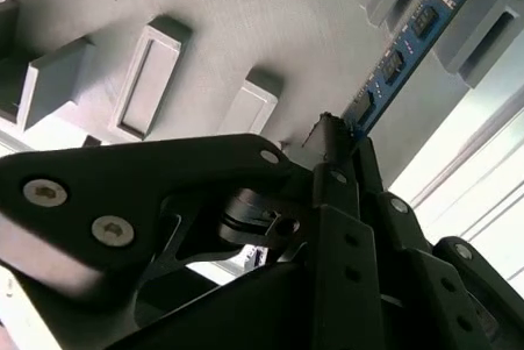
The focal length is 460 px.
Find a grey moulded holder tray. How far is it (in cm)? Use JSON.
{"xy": [163, 42], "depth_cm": 19.6}
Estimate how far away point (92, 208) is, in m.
0.078
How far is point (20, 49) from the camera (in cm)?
21.4
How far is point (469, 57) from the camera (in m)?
0.181
